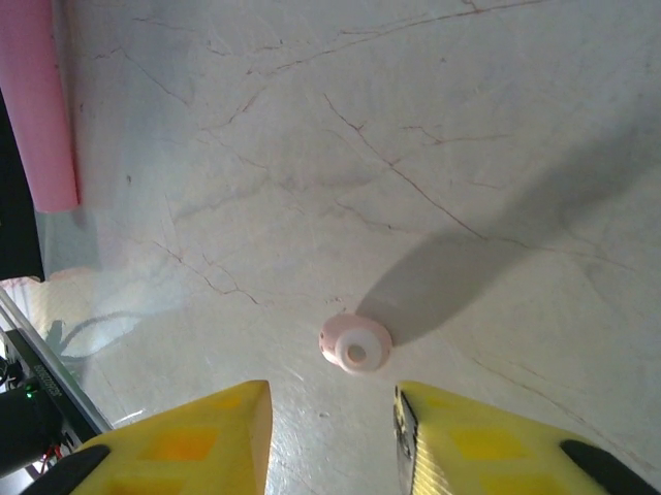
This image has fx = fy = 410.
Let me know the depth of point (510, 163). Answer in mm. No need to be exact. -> 90 mm.
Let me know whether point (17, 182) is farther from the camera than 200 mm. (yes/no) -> Yes
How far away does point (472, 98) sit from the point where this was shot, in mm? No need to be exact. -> About 93 mm from the camera.
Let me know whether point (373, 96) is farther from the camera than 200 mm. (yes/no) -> No
